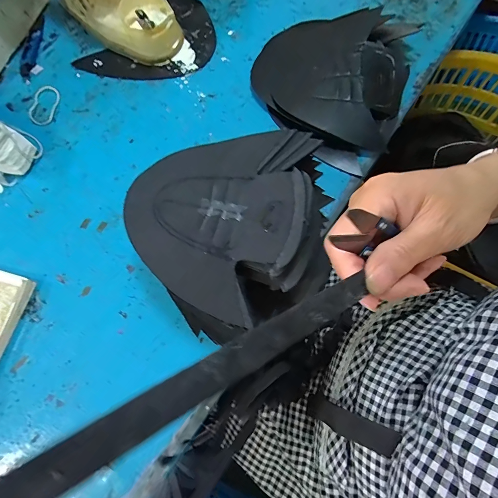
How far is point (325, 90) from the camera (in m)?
0.39
